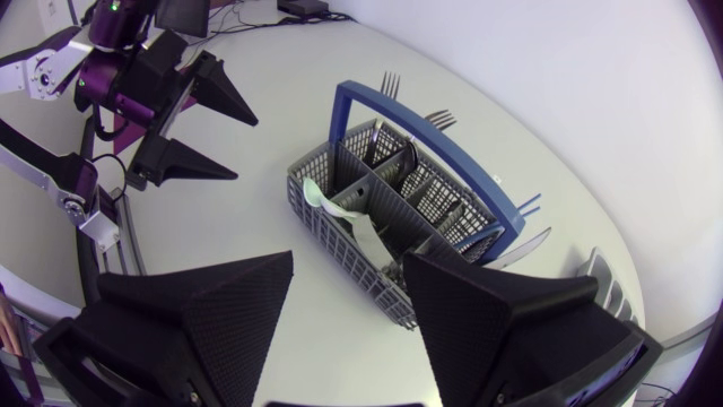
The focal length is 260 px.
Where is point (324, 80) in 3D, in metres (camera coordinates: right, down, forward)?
(-0.065, -0.267, 0.583)

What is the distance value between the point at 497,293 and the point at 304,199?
0.804ft

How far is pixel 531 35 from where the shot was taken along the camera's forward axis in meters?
0.427

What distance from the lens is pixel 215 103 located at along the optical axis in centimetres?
23.9

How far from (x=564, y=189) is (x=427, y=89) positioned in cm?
43.1

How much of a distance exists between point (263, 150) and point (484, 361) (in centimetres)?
45.8

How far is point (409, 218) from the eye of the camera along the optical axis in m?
0.276

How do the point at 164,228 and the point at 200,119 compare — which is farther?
the point at 200,119

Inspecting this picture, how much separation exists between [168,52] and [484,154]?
55.1cm

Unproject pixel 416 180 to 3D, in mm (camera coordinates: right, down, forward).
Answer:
(86, -14, 334)

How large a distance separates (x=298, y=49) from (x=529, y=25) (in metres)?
0.649

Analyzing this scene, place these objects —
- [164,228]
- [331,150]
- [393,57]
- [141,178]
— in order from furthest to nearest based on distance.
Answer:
[393,57], [164,228], [331,150], [141,178]

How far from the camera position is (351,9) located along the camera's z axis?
83.0 cm

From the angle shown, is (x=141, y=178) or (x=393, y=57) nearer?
(x=141, y=178)

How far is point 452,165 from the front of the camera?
0.180 meters

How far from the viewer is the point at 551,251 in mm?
374

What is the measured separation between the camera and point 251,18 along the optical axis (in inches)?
33.59

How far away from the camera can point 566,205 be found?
43.9 centimetres

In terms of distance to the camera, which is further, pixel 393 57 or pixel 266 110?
pixel 393 57

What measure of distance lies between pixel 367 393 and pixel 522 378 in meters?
0.305

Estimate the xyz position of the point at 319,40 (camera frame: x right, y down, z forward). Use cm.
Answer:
(-10.4, -48.4, 72.2)

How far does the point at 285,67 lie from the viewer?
612 millimetres

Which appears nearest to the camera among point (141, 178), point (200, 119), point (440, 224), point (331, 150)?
point (141, 178)
